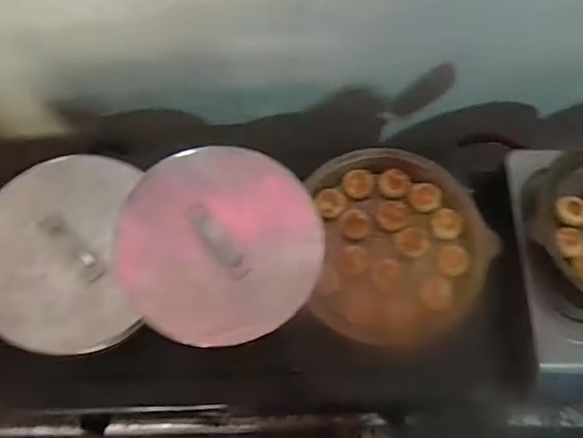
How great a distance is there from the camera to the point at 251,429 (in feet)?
2.656

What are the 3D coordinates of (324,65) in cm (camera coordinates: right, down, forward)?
(6.5, -30.1, 105.5)

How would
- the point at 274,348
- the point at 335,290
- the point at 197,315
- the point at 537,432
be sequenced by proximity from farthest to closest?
the point at 537,432
the point at 274,348
the point at 335,290
the point at 197,315

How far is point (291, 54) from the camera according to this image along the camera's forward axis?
102.0cm

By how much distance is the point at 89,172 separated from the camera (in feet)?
2.300

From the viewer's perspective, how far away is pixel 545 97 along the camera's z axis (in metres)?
1.087

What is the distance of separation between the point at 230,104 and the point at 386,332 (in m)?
0.524

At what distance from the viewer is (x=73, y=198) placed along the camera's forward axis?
0.694 m

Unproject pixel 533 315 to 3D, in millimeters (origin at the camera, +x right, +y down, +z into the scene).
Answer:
(337, 134, 749)

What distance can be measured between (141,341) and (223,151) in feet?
1.012

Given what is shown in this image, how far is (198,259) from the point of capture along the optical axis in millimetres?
649

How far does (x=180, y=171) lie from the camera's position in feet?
2.121

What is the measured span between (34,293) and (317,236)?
35.1 cm

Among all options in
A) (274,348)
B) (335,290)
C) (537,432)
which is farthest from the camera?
(537,432)

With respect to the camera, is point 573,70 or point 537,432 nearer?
point 573,70

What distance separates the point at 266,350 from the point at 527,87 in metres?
0.737

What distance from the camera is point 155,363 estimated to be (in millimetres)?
799

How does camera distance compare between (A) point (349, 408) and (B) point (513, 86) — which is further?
(B) point (513, 86)

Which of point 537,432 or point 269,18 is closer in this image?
point 269,18

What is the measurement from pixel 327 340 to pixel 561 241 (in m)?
0.404

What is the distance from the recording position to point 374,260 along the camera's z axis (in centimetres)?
71.9

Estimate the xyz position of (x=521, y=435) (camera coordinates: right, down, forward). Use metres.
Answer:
(0.589, 0.552, 1.379)

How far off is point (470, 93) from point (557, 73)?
16.3 cm
